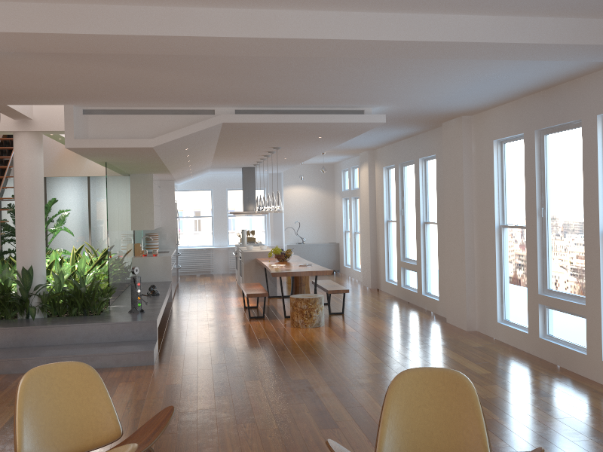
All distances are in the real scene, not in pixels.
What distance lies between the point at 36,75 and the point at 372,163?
27.5ft

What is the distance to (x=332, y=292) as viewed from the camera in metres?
9.81

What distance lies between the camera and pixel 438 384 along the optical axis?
11.2 ft

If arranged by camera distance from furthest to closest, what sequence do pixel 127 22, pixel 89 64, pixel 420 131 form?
pixel 420 131 → pixel 89 64 → pixel 127 22

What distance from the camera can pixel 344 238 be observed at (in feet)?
52.6

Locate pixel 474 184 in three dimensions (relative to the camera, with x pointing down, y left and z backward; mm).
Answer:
(-514, -2165, -8317)

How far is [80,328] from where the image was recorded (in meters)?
7.44

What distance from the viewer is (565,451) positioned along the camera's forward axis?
4239 millimetres

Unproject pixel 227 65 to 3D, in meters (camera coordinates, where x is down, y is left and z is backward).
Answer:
(-1.25, 0.58, -5.18)

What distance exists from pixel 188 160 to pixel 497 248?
5002 millimetres

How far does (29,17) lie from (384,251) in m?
9.37

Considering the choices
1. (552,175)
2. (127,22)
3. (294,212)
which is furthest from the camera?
(294,212)

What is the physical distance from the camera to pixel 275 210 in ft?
32.9

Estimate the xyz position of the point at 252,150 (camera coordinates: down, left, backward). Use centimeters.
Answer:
(-119, 76, -1046)

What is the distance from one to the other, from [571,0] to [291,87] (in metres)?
2.76

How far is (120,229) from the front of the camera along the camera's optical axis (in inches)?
401

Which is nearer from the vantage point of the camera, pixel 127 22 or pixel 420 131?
pixel 127 22

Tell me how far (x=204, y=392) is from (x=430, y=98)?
3.70 meters

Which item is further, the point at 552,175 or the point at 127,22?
the point at 552,175

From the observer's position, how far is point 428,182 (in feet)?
33.9

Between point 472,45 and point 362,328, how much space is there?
514 cm

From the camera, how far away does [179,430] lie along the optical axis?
4873mm

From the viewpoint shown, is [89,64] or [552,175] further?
[552,175]
